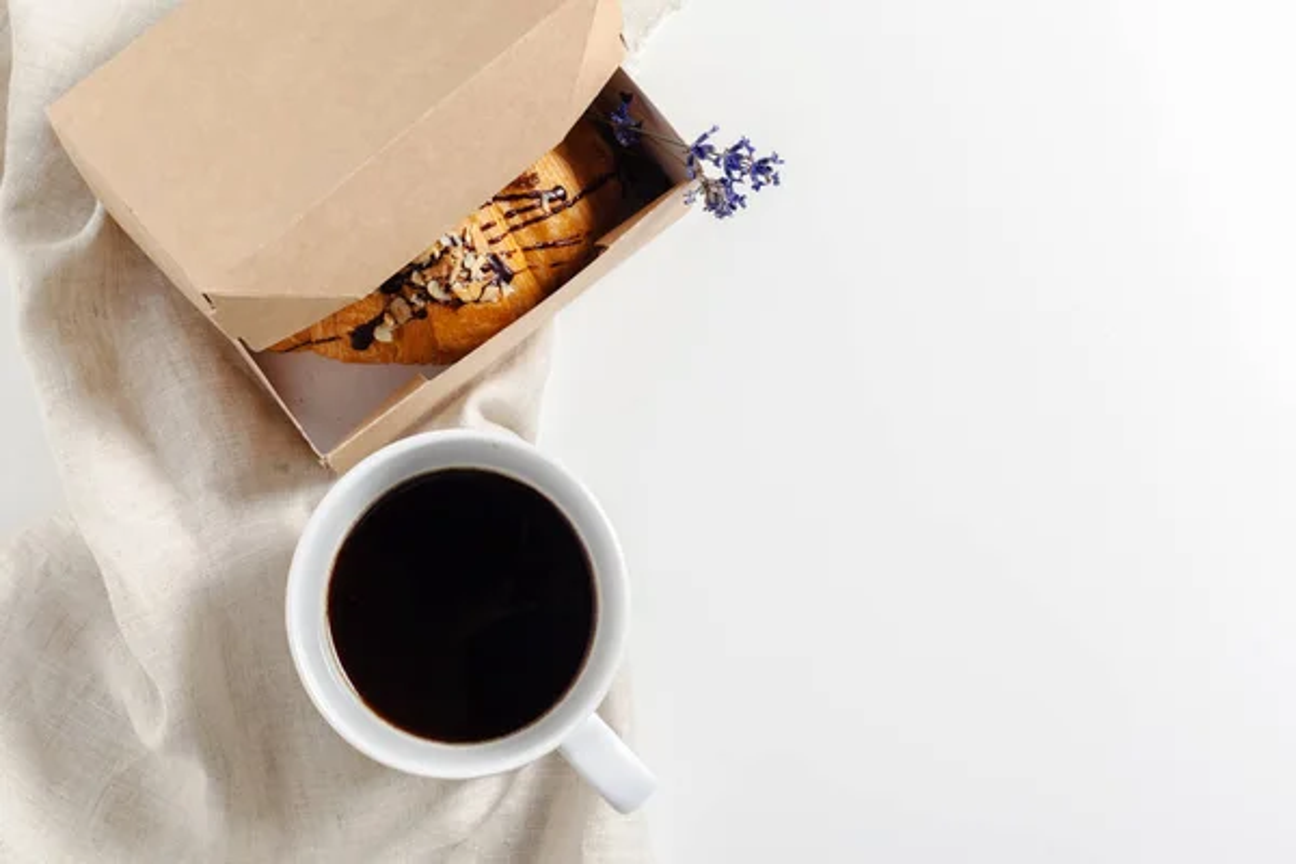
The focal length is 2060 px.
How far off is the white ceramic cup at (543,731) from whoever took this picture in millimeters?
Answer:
576
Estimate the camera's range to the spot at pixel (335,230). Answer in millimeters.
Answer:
546
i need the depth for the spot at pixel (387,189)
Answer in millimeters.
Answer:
549
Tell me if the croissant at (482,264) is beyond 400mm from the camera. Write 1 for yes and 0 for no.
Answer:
1
